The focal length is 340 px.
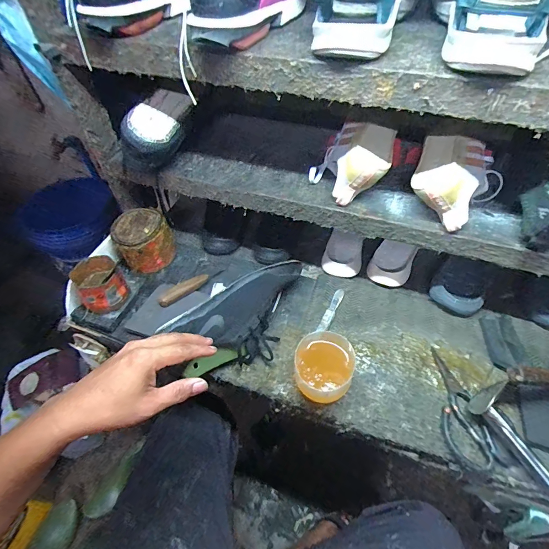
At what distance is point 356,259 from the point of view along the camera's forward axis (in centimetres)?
69.9

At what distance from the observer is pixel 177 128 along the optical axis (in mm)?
552

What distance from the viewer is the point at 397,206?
1.725 ft

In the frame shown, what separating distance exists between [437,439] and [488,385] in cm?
12.7

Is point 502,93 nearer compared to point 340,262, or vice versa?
point 502,93

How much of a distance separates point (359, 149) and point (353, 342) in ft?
1.022

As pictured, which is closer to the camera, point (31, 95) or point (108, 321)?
point (108, 321)

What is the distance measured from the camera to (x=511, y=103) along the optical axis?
0.343 meters

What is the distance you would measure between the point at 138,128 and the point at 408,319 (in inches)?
21.66

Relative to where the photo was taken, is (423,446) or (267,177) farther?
(267,177)

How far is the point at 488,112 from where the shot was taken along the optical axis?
354 mm

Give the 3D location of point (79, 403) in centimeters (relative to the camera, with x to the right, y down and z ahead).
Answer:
(-18.8, 12.5, 32.6)

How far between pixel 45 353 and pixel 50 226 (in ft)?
1.937

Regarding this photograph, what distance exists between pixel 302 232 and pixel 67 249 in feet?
4.052

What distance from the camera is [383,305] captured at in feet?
2.072

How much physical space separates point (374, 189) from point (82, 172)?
121.1 cm

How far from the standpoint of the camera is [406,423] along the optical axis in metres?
0.504

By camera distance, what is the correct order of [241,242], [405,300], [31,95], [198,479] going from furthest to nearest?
1. [31,95]
2. [241,242]
3. [405,300]
4. [198,479]

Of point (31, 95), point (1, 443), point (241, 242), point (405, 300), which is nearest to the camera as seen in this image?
point (1, 443)

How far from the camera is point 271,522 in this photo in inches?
36.74

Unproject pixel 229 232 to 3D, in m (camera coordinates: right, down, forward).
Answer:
(-0.098, -0.092, 0.737)

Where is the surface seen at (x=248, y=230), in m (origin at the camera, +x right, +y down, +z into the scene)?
(-0.057, -0.097, 0.742)

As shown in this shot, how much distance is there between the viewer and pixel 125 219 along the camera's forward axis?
684 millimetres
